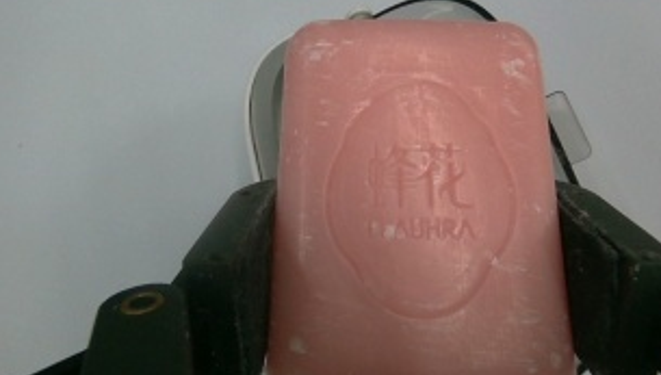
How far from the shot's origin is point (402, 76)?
3.31 inches

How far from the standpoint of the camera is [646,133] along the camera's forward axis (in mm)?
181

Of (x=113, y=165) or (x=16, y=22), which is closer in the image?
(x=113, y=165)

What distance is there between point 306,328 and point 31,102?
0.662 ft

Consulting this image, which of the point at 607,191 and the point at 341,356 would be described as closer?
the point at 341,356

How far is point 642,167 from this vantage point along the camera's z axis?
0.176 m

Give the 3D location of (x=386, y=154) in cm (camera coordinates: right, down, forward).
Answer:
(1.0, -0.5, 7.9)

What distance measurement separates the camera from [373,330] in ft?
0.236

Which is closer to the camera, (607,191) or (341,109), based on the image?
(341,109)

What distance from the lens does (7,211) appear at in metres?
0.200

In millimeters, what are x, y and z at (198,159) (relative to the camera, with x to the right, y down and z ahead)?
(-54, -12, 200)

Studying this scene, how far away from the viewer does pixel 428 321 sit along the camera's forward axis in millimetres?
71

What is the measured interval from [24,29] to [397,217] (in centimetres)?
23.6

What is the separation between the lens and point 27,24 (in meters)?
0.236

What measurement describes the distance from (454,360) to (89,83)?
0.209 meters

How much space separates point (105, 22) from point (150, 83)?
0.145 feet

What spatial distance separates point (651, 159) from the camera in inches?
6.97

